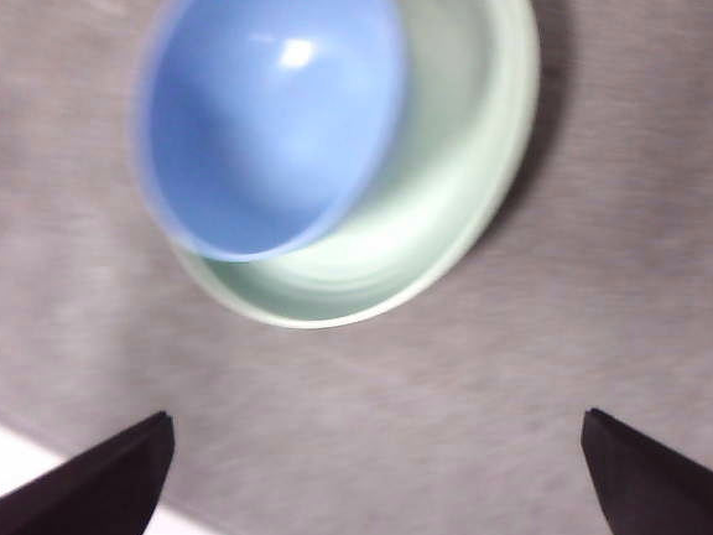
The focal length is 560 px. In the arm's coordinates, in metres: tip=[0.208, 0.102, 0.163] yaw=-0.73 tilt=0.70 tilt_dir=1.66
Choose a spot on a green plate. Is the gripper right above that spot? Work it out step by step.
Green plate: pixel (451, 166)
Where the gripper would land: (543, 390)
Error right in the image ≈ -0.038 m
Error up in the image ≈ 0.101 m
Image right, in the arm's axes = (cos(yaw), sin(yaw)) = (cos(-0.73), sin(-0.73)) = (0.745, -0.667)
Image up, in the arm's axes = (-sin(yaw), cos(yaw)) = (0.667, 0.745)
Move = error right × image right + error up × image up = -0.038 × (0.745, -0.667) + 0.101 × (0.667, 0.745) = (0.039, 0.101) m
Target = tip + move = (0.208, 0.102) + (0.039, 0.101) = (0.247, 0.203) m
Length of the move = √(0.039² + 0.101²) = 0.108 m
Lined up (within 0.02 m)? 0.108 ≥ 0.02, so no
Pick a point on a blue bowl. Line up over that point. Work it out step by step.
Blue bowl: pixel (272, 97)
Where the gripper would land: (543, 390)
Error right in the image ≈ -0.133 m
Error up in the image ≈ 0.149 m
Image right, in the arm's axes = (cos(yaw), sin(yaw)) = (cos(-0.73), sin(-0.73)) = (0.745, -0.667)
Image up, in the arm's axes = (-sin(yaw), cos(yaw)) = (0.667, 0.745)
Move = error right × image right + error up × image up = -0.133 × (0.745, -0.667) + 0.149 × (0.667, 0.745) = (0.000, 0.200) m
Target = tip + move = (0.208, 0.102) + (0.000, 0.200) = (0.208, 0.302) m
Length of the move = √(0.000² + 0.200²) = 0.200 m
Lined up to begin with (within 0.02 m)? 0.200 ≥ 0.02, so no
